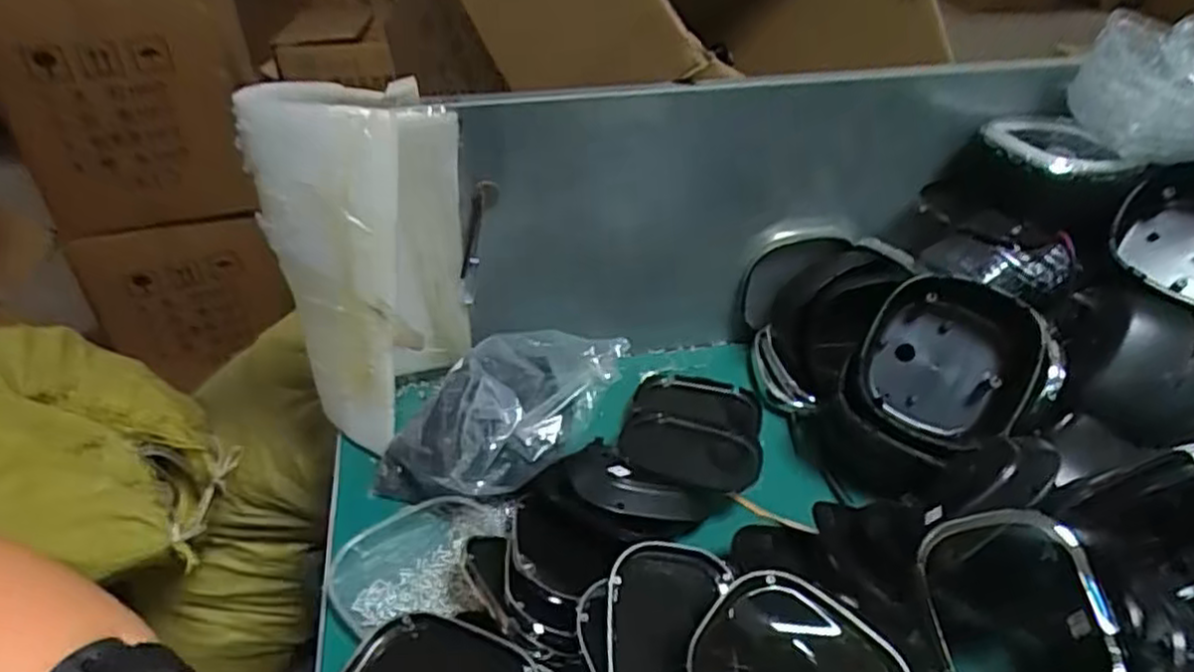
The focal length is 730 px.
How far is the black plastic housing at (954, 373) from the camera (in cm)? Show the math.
Edges: (873, 320), (1041, 413)
Actual size ~ 18.0 cm
Apparent size = sqrt((1041 - 873)**2 + (413 - 320)**2) = 192 px
Depth = focal length * actual size / apparent size = 730 * 18.0 / 192 = 68.4 cm
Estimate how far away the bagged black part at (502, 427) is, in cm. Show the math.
Edges: (376, 492), (626, 341)
Actual size ~ 28.2 cm
Apparent size = sqrt((626 - 376)**2 + (492 - 341)**2) = 292 px
Depth = focal length * actual size / apparent size = 730 * 28.2 / 292 = 70.5 cm
